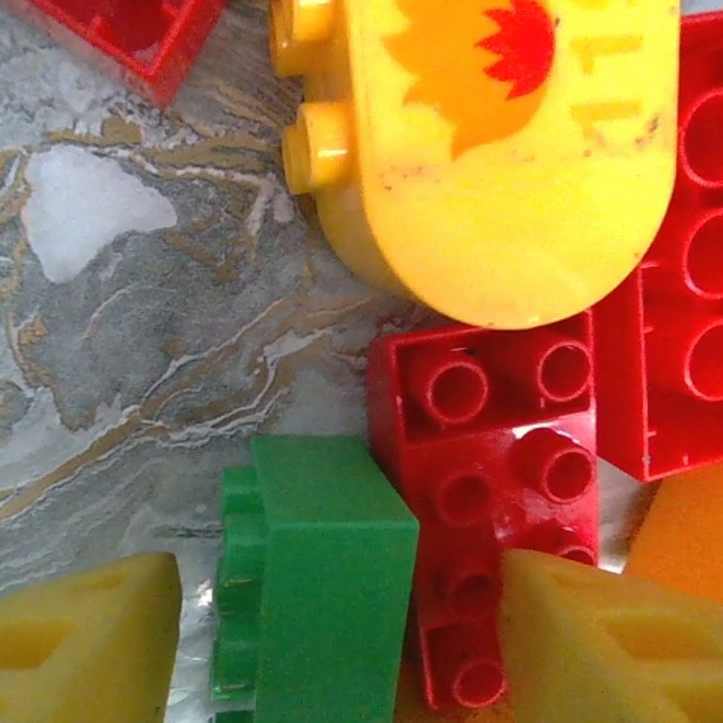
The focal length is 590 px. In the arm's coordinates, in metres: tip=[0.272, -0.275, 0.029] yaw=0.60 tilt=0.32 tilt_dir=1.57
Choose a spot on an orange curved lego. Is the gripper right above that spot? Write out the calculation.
Orange curved lego: at (479, 146)
Going straight down, the gripper lands at: (333, 584)
Gap right in the image ~ 0.013 m
Gap up in the image ~ 0.063 m
Image right, in the arm's axes = (cos(yaw), sin(yaw)) = (cos(0.60), sin(0.60)) = (0.825, 0.565)
Image up, in the arm's axes = (-sin(yaw), cos(yaw)) = (-0.565, 0.825)
Move = gap right * image right + gap up * image up = 0.013 * (0.825, 0.565) + 0.063 * (-0.565, 0.825) = (-0.025, 0.059) m
Goal = tip + move = (0.272, -0.275) + (-0.025, 0.059) = (0.247, -0.216) m
Length of the move = sqrt((-0.025)**2 + 0.059**2) = 0.064 m
Lined up (within 0.02 m)? 0.064 >= 0.02, so no
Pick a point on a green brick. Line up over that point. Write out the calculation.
Green brick: at (315, 565)
Going straight down, the gripper lands at: (333, 584)
Gap right in the image ~ -0.005 m
Gap up in the image ~ 0.013 m
Image right, in the arm's axes = (cos(yaw), sin(yaw)) = (cos(0.60), sin(0.60)) = (0.825, 0.565)
Image up, in the arm's axes = (-sin(yaw), cos(yaw)) = (-0.565, 0.825)
Move = gap right * image right + gap up * image up = -0.005 * (0.825, 0.565) + 0.013 * (-0.565, 0.825) = (-0.011, 0.008) m
Goal = tip + move = (0.272, -0.275) + (-0.011, 0.008) = (0.261, -0.267) m
Length of the move = sqrt((-0.011)**2 + 0.008**2) = 0.014 m
Lined up already (within 0.02 m)? 0.014 < 0.02, so yes
